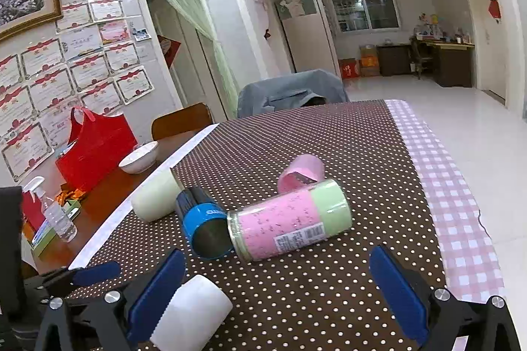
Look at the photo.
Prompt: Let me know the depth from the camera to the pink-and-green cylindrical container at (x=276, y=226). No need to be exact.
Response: 24 cm from the camera.

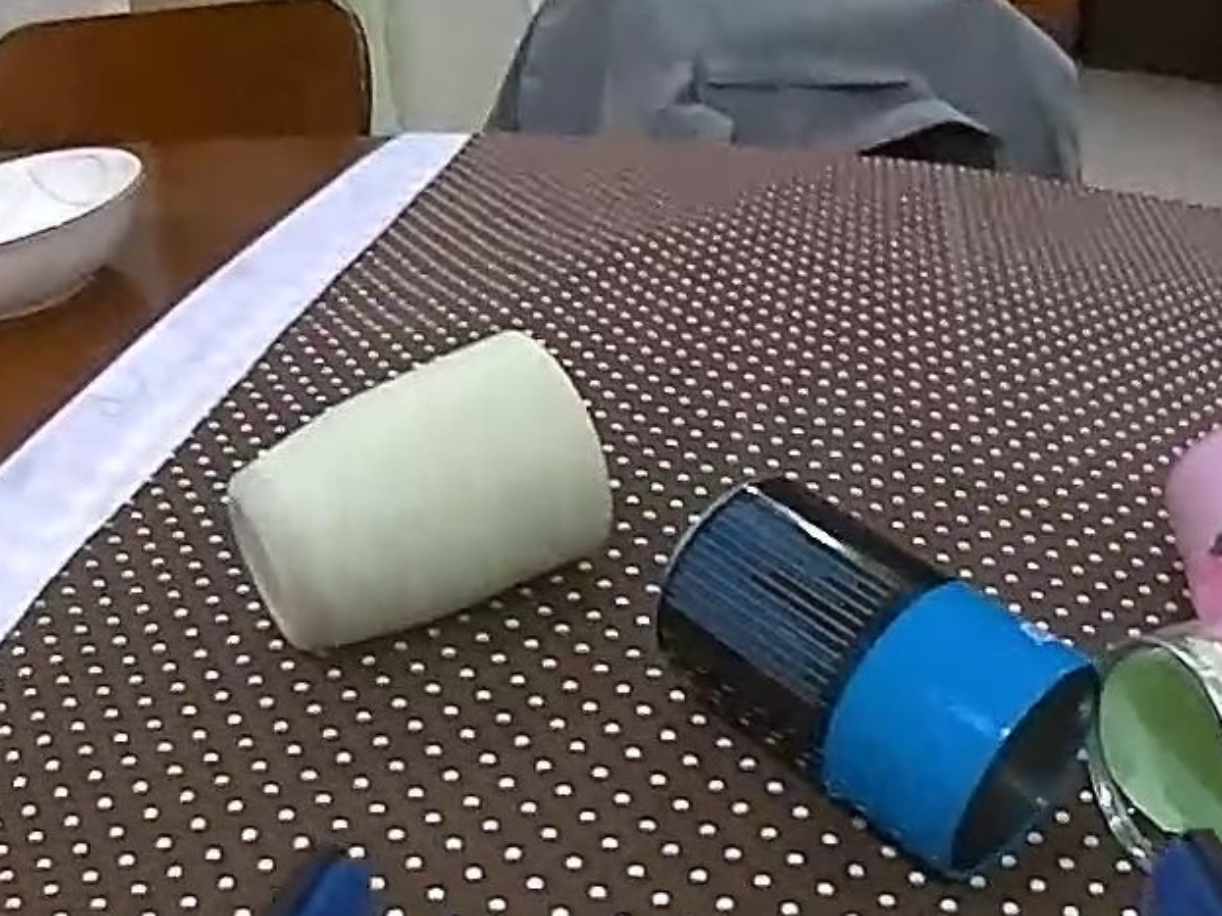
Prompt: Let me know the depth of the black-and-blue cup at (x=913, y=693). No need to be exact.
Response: 28 cm from the camera.

